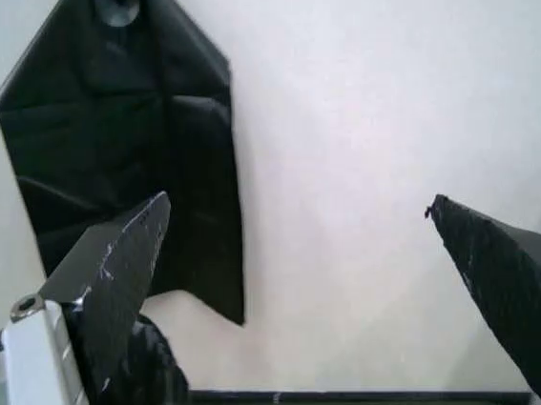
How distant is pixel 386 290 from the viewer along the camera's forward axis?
47.1cm

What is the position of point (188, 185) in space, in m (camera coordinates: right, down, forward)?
(-0.108, -0.017, 0.404)

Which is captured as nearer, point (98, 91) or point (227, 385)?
point (98, 91)

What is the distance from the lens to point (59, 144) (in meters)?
0.381

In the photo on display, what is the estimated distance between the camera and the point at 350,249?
0.454 meters

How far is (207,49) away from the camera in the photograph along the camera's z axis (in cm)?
33.8

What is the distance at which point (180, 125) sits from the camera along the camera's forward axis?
376mm

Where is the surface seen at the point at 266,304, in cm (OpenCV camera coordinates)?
(-0.7, 11.9, 49.0)

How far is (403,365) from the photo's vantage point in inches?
20.03

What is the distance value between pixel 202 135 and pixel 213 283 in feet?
0.525

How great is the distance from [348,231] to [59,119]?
391mm

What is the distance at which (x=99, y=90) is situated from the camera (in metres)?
0.374

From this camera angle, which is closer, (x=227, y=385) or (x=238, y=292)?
(x=238, y=292)

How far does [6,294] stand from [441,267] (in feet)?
2.278

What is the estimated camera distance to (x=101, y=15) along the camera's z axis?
0.349 m

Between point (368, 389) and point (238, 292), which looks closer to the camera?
point (238, 292)

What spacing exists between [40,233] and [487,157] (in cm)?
59.1

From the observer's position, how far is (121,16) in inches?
13.79

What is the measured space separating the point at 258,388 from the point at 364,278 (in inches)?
9.28

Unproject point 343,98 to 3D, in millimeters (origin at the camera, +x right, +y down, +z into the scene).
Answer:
(93, -99, 394)

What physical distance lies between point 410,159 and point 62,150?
44.9 cm
